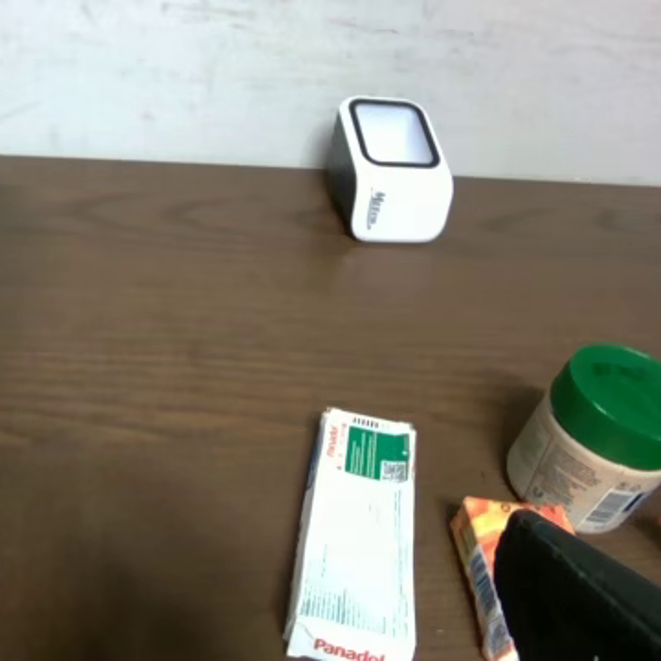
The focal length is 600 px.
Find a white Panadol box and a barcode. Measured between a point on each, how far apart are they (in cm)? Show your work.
White Panadol box: at (351, 612), depth ≈ 25.3 cm
Barcode: at (616, 498), depth ≈ 29.1 cm
Gap in the image plane ≈ 14.2 cm
Depth gap = 29.1 - 25.3 = 3.8 cm
Straight-line distance = sqrt(gap in the image plane^2 + depth gap^2) = sqrt(14.2^2 + 3.8^2) = 14.7 cm
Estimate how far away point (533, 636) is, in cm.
8.4
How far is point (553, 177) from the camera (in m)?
0.677
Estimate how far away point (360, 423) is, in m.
0.337
